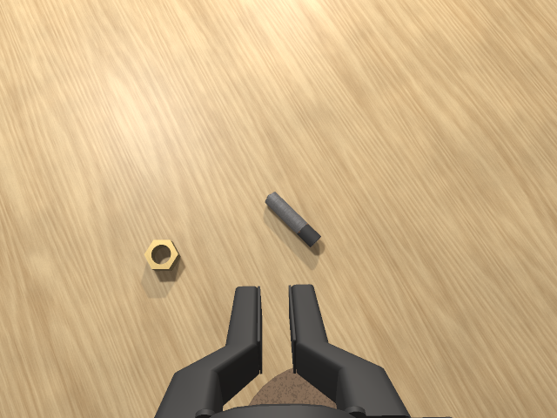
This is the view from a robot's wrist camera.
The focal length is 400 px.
What's the depth to point (232, 16)? Tell me briefly.
Around 0.320 m.
Depth of point (340, 152) from the viewer? Tell me briefly.
0.292 m.
How far is the battery seen at (292, 219) to the nut seen at (155, 248)? Tell me briefly.
Estimated: 0.093 m.
